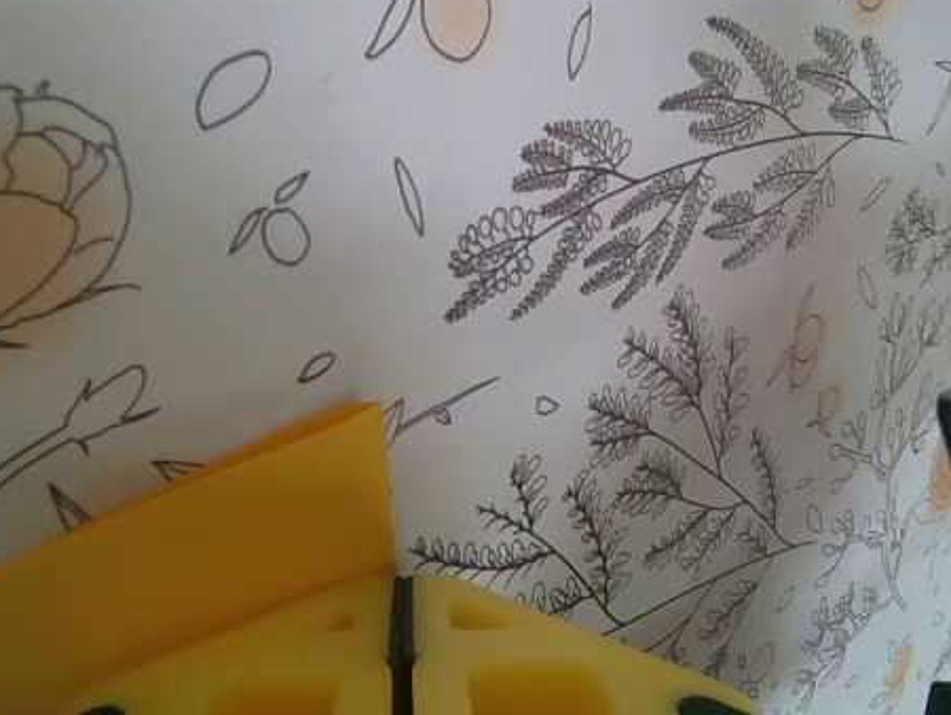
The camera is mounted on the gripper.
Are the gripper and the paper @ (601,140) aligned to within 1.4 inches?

No.

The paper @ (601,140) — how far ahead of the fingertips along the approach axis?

Approximately 29 millimeters.

